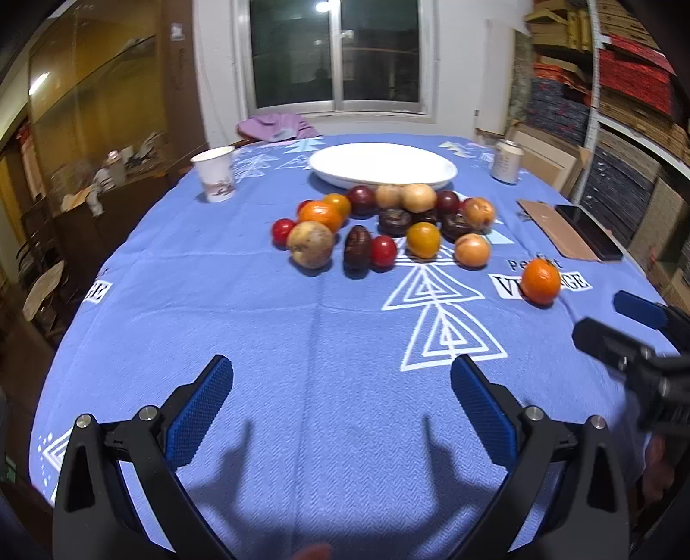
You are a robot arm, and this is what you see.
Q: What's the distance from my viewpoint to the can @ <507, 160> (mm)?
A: 428 mm
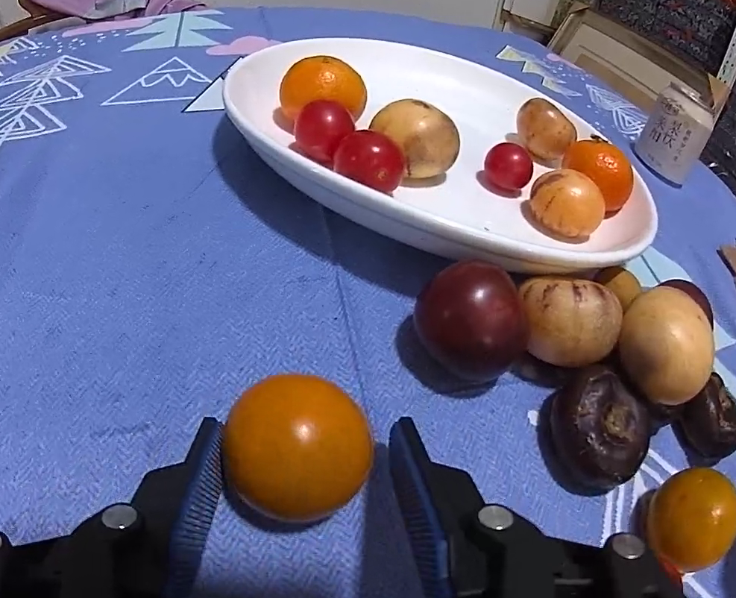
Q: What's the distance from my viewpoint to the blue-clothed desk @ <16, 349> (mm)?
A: 123 mm
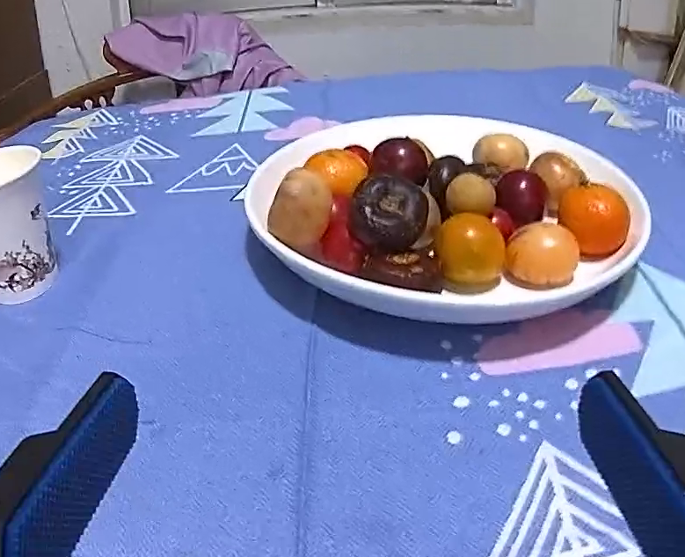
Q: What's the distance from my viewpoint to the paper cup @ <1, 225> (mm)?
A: 267 mm
